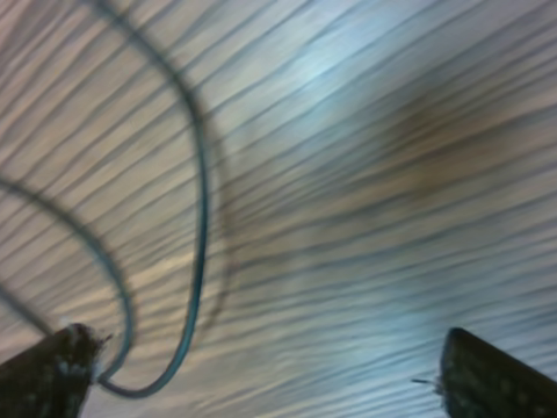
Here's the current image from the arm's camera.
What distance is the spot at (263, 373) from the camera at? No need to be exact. Maybe 174 mm.
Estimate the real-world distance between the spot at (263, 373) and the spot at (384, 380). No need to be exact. ~54 mm
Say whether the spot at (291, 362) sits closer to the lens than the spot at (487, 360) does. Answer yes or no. no
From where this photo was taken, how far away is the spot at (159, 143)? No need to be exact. 153 mm.
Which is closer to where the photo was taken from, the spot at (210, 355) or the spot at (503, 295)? I'd say the spot at (503, 295).
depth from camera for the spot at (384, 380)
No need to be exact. Close to 159 mm.
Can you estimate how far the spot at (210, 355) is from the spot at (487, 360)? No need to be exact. About 133 mm apart.
